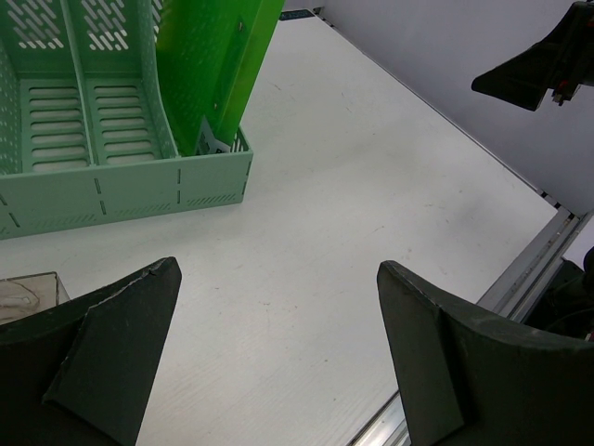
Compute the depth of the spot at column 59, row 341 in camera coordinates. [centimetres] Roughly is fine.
The camera is 8 cm from the spot at column 59, row 341.
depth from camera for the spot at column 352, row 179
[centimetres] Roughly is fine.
The depth is 55 cm.
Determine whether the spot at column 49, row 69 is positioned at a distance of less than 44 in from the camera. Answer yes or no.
Yes
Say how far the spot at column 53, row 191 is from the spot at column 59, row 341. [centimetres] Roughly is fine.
About 32 cm, straight-line.
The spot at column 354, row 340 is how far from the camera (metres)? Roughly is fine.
0.40 m, roughly.
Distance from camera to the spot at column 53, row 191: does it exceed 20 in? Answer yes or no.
No
